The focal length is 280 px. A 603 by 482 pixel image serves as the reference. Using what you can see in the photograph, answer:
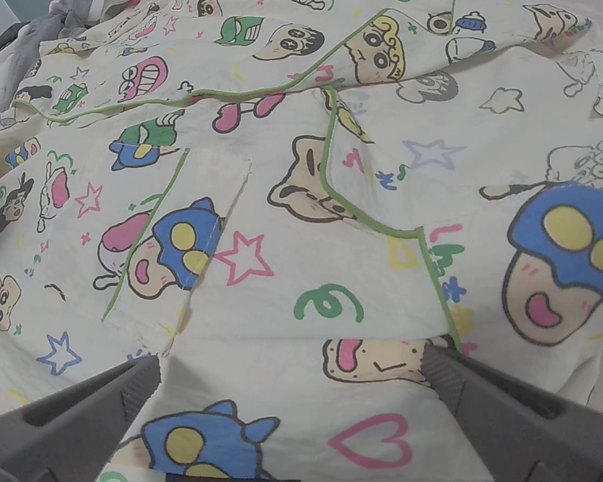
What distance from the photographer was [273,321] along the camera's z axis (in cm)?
8.9

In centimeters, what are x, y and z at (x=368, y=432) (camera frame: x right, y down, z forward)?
(1.8, 5.1, 6.6)

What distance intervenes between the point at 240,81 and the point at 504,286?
0.541ft

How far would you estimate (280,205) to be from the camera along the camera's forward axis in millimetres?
108

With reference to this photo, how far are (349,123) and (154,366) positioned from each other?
120mm

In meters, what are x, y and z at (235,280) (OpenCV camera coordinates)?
(-0.024, 0.015, 0.100)

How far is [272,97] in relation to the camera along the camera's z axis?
0.138 meters

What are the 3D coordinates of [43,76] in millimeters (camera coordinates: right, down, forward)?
(-302, -189, 213)

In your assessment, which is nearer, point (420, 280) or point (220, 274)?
point (420, 280)

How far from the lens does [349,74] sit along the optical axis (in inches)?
5.14

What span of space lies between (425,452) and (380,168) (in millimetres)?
100

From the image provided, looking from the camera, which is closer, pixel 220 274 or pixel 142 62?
pixel 220 274

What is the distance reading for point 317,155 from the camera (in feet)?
0.371

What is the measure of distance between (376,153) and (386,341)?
7.9 centimetres

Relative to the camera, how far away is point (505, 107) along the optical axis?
0.111 meters

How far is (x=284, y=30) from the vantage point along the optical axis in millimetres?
164

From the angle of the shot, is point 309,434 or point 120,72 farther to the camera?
point 120,72

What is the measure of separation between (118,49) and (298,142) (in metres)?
0.283

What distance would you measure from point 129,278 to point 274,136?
9.3 centimetres

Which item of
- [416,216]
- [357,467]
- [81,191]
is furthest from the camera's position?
[81,191]

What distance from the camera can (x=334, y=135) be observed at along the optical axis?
10.6 centimetres

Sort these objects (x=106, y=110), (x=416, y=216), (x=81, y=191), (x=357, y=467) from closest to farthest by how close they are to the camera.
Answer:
(x=357, y=467)
(x=416, y=216)
(x=81, y=191)
(x=106, y=110)

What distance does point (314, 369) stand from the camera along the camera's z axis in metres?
0.078
